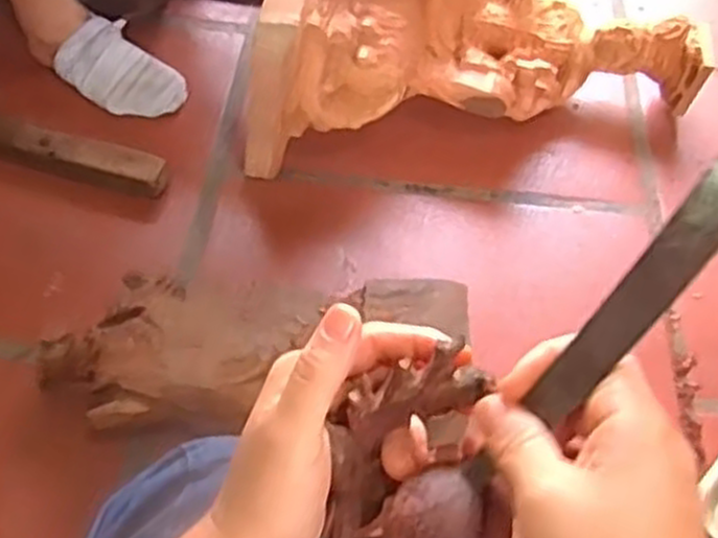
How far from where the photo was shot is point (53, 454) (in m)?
0.767

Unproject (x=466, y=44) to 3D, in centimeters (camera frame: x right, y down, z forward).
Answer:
(12.8, -26.5, 95.1)

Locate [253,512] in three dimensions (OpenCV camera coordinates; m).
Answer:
(-0.041, 0.096, 0.343)

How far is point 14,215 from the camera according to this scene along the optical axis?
2.929ft

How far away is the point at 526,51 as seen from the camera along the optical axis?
968mm

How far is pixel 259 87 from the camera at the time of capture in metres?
0.829

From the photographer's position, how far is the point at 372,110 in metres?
0.905

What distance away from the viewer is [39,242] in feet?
2.902

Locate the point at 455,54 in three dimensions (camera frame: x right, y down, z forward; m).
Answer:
(0.114, -0.250, 0.942)

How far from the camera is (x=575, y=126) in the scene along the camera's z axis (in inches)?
40.33

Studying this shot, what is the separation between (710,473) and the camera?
29.49 inches

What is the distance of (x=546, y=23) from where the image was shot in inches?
38.58

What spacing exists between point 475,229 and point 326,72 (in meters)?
0.238
